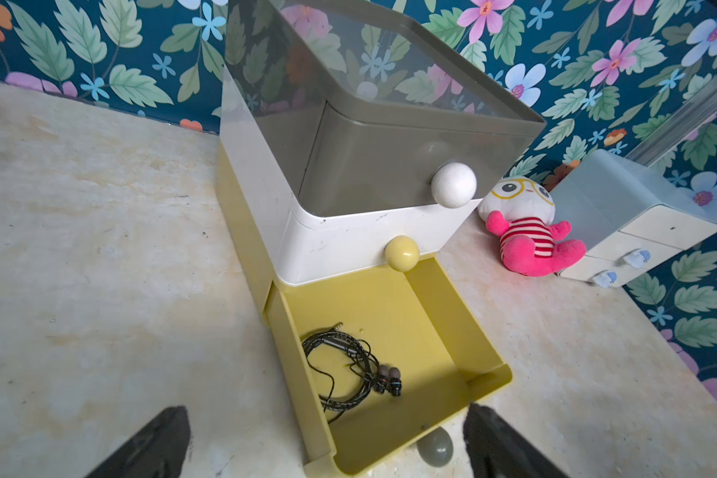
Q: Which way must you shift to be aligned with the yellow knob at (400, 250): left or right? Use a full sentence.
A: With respect to the fingers, the yellow knob at (400, 250) is located on the right.
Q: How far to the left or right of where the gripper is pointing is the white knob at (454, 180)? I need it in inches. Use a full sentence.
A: The lateral move that lines the hand up with the white knob at (454, 180) is 3.1 in right.
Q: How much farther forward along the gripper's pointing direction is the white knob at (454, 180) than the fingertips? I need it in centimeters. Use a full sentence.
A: The axial distance from the jaws to the white knob at (454, 180) is 12.8 cm.
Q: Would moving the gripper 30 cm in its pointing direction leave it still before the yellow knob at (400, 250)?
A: Nope.
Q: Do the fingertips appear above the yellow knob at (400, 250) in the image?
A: Nope.
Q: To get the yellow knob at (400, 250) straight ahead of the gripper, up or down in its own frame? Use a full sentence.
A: In the gripper frame, the vertical direction toward the yellow knob at (400, 250) is down.
